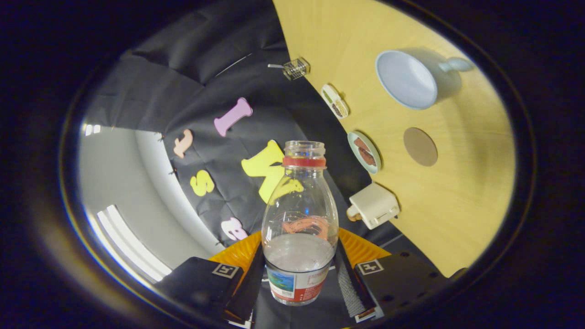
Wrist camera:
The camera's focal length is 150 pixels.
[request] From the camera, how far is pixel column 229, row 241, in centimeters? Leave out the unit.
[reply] 102.1
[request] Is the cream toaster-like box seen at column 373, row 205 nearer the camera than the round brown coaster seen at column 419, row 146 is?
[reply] No
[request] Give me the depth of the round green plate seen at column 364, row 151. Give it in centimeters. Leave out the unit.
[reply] 49.2
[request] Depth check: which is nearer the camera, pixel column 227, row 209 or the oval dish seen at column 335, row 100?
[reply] oval dish seen at column 335, row 100
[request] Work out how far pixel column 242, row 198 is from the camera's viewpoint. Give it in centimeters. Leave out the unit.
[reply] 91.7
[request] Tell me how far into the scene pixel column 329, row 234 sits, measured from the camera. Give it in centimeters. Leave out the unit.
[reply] 9.4
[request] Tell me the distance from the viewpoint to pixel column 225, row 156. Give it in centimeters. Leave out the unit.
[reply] 88.8
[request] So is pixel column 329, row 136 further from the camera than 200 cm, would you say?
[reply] No
